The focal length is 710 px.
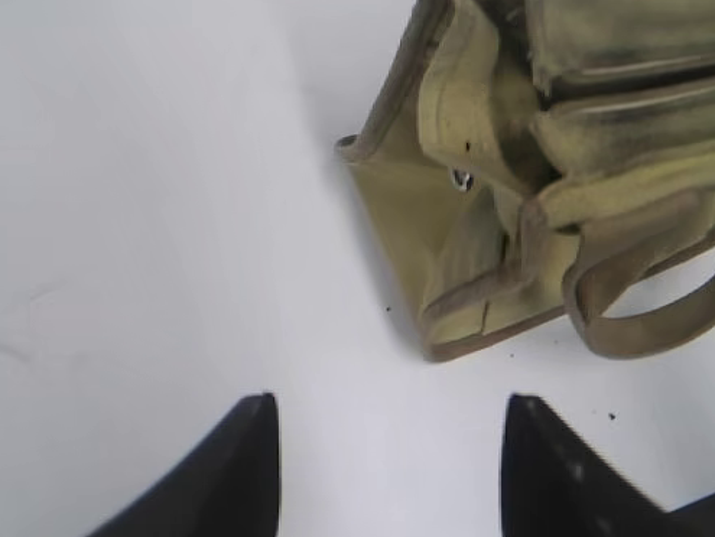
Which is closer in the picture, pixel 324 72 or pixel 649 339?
pixel 649 339

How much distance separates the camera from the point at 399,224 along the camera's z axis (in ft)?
1.29

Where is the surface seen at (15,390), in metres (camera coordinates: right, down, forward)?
(-0.182, 0.065, 0.387)

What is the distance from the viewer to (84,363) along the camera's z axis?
0.39 metres

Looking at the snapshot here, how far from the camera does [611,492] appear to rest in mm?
86

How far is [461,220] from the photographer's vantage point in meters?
0.32

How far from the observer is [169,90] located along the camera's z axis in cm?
44.0

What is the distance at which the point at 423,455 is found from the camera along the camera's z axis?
1.312 ft

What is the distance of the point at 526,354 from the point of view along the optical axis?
16.60 inches

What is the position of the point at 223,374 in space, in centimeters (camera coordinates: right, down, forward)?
(-7.5, 5.9, 40.0)

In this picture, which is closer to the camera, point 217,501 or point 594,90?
point 217,501

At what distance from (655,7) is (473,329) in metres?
0.19

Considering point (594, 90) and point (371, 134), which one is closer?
point (594, 90)

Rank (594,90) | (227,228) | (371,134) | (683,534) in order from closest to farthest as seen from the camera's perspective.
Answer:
1. (683,534)
2. (594,90)
3. (371,134)
4. (227,228)

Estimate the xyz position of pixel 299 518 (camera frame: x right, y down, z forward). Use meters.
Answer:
(-0.031, 0.134, 0.384)

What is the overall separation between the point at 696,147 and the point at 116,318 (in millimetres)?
304

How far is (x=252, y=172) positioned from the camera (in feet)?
1.42

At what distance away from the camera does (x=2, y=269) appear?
1.319 ft

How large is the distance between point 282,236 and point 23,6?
0.21m

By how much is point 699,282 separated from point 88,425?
37.2cm

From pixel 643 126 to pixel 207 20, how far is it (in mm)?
297

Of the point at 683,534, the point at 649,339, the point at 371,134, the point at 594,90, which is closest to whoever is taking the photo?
the point at 683,534

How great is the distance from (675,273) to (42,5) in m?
0.43
